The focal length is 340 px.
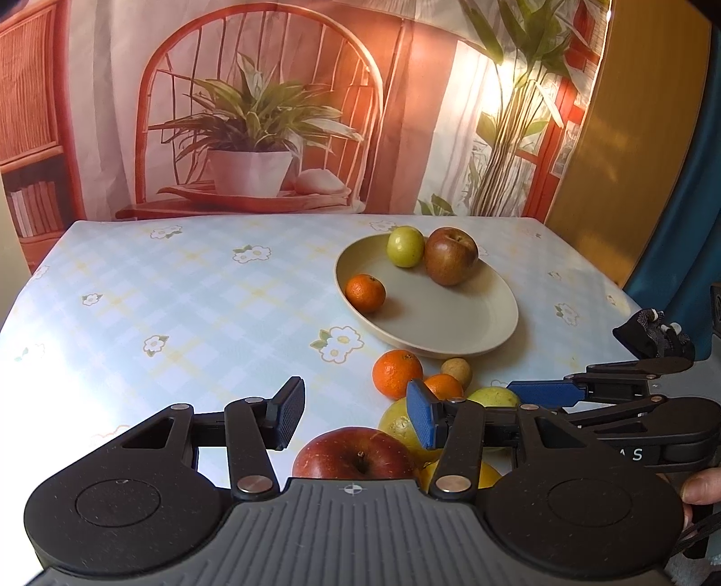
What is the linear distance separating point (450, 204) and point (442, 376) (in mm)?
534

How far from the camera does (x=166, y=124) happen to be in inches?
16.48

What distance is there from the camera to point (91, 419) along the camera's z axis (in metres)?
0.19

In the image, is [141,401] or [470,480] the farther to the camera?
[141,401]

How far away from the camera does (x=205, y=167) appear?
1.613 ft

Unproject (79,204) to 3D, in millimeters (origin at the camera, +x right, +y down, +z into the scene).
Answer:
(-489, -179, 435)

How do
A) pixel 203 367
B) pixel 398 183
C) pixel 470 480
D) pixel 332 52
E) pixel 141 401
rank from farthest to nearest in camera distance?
pixel 398 183, pixel 332 52, pixel 203 367, pixel 141 401, pixel 470 480

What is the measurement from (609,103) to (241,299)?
873 millimetres

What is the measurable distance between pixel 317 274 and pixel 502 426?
0.974 ft

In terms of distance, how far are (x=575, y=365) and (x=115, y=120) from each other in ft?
2.38

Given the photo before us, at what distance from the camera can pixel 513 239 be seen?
0.53m

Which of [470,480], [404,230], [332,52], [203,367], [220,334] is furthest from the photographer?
[332,52]

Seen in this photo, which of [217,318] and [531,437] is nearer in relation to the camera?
[531,437]

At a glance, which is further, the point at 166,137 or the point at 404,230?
the point at 166,137

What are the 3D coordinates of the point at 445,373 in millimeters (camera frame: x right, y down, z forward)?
(73, 55, 258)

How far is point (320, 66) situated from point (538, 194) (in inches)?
22.75

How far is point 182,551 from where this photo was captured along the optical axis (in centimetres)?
3.9

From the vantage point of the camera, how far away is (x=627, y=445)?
0.10 m

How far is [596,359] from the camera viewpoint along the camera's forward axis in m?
0.32

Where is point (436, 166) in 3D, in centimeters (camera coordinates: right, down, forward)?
(16.3, -27.0, 60.9)

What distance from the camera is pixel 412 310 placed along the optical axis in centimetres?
33.4

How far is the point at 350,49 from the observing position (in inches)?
16.31

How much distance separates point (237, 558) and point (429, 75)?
0.63 meters
